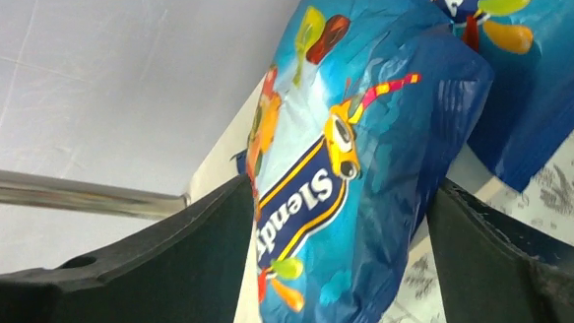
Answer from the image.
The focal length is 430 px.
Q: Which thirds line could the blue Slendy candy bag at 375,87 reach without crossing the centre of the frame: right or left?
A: right
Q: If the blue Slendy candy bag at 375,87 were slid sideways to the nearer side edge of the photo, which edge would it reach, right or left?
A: right
